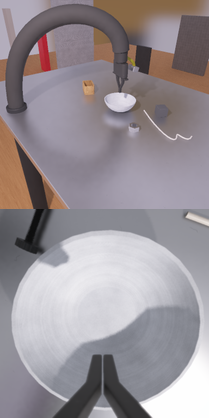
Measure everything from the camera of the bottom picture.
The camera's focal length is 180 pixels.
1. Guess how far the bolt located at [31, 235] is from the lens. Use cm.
~15.5 cm
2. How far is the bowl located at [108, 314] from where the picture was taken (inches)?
~7.2 in
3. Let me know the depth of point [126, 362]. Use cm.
~18.6 cm
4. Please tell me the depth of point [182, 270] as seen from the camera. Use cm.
~12.4 cm
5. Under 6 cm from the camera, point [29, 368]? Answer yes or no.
no
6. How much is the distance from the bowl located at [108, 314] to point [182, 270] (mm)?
~84 mm
